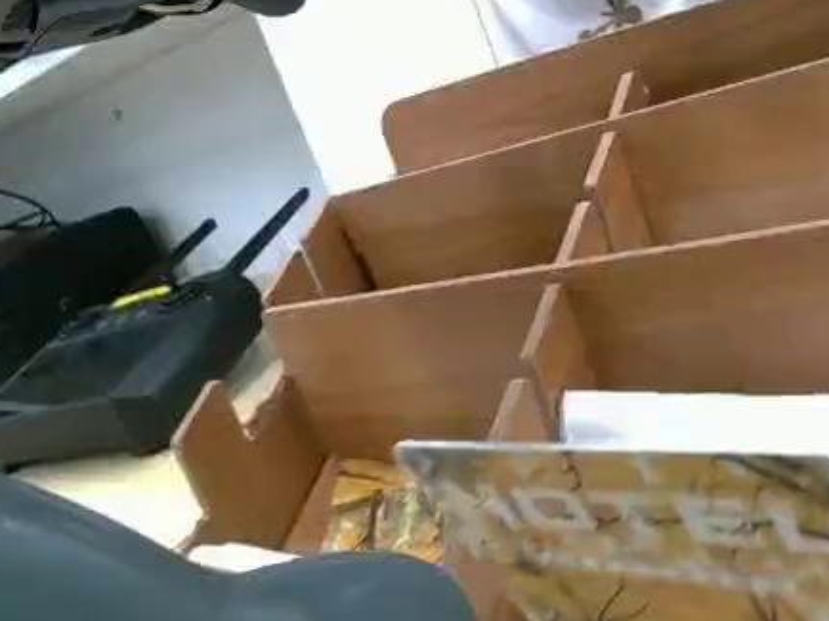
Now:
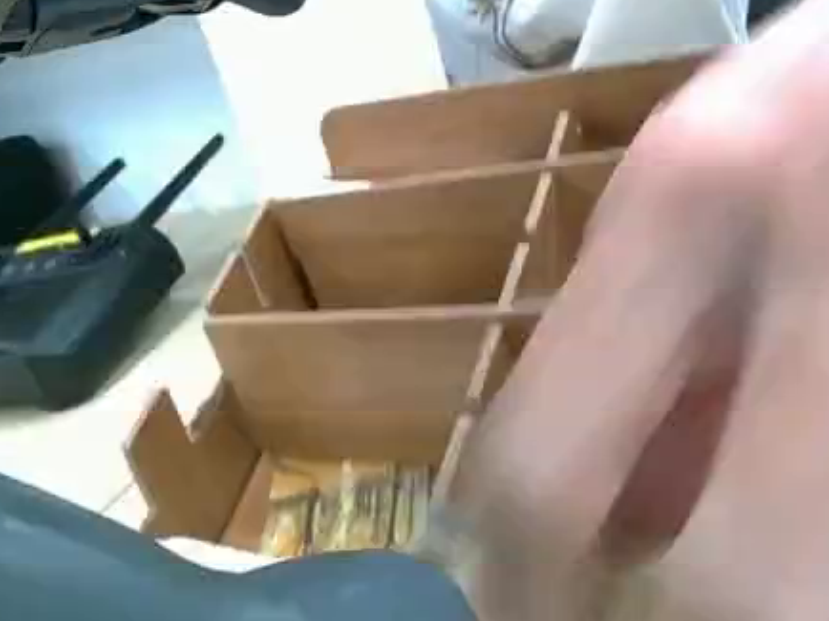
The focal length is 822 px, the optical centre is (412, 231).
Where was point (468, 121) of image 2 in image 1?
[531, 98]
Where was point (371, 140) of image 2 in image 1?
[433, 131]
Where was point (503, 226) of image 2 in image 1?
[567, 198]
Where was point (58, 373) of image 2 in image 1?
[146, 417]
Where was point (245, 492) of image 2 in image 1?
[308, 498]
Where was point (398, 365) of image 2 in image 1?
[457, 340]
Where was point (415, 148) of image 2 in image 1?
[476, 134]
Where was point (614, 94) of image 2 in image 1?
[683, 47]
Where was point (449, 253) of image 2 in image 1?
[514, 232]
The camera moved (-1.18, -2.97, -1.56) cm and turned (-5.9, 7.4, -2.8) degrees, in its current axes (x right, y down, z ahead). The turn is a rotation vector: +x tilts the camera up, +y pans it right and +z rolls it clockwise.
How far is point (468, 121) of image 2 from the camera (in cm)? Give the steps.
Match in image 1: (531, 98)
Lens distortion: small
With the camera's turn undone = (531, 98) rotated by (5.9, -7.4, 2.8) degrees = (434, 15)
Disparity in y = 15 - 121 = -106 px
Pixels from centre = 15 - 231 = -216 px
Depth = (focal length * move down - pixels from centre * move ahead) / disparity = (822 * (-2.97) - (-216) * (-1.56)) / (-106) = (-2441.34 - 336.96) / (-106) = -2778.3 / (-106) = 26.2 cm
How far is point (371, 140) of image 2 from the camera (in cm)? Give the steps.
Match in image 1: (433, 131)
Lens distortion: small
With the camera's turn undone = (433, 131) rotated by (5.9, -7.4, 2.8) degrees = (333, 41)
Disparity in y = 41 - 140 = -99 px
Pixels from centre = 41 - 231 = -190 px
Depth = (focal length * move down - pixels from centre * move ahead) / disparity = (822 * (-2.97) - (-190) * (-1.56)) / (-99) = (-2441.34 - 296.4) / (-99) = -2737.74 / (-99) = 27.7 cm
